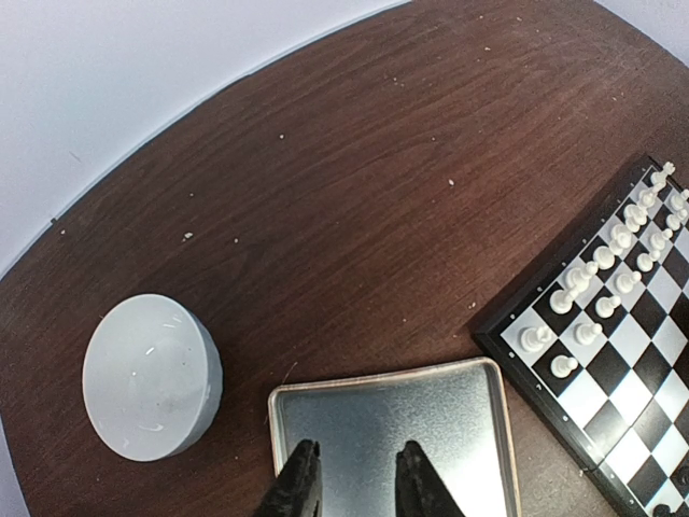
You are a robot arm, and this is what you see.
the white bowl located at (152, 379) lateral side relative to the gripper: Left
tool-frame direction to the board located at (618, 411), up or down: Down
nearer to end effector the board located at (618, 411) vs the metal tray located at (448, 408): The metal tray
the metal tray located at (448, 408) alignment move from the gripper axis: Right: 6.5 cm; down: 10.5 cm
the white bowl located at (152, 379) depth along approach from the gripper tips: 12.8 cm
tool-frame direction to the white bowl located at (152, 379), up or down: Down
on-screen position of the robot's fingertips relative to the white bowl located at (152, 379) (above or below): Below
